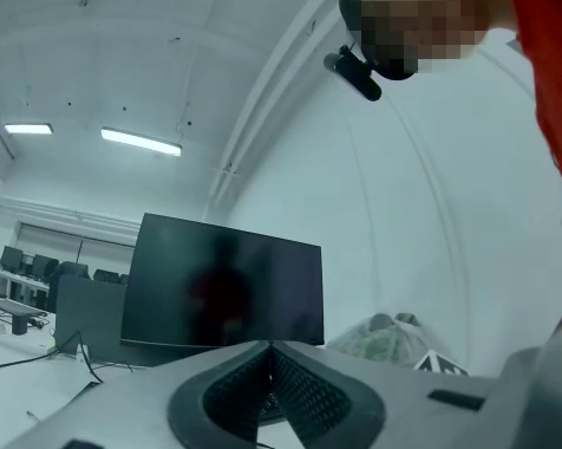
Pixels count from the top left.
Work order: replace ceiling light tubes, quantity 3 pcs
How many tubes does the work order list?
The work order lists 3 pcs.
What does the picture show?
A low, wide-angle view past a gripper's jaws shows a dark monitor in a white room, with a person in red at the upper right.
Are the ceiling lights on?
Yes, they're on
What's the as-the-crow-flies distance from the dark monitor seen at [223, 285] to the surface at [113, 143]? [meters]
3.70 m
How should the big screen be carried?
Upright, holding the frame's edges
